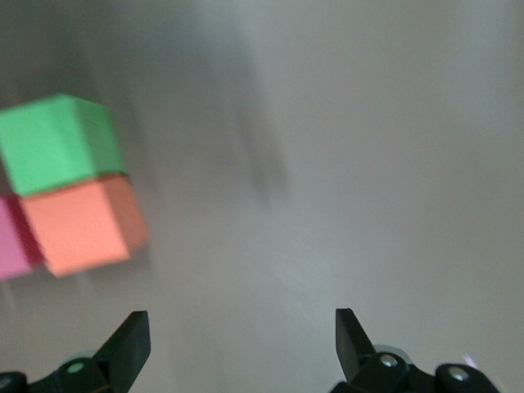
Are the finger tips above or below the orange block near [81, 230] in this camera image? Below.
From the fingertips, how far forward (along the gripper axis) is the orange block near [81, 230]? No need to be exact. 72 millimeters.
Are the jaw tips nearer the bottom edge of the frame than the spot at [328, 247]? Yes.
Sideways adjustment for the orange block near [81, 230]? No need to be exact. 122 millimeters to the left.
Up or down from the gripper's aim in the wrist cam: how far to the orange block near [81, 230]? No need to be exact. 28 millimeters up.
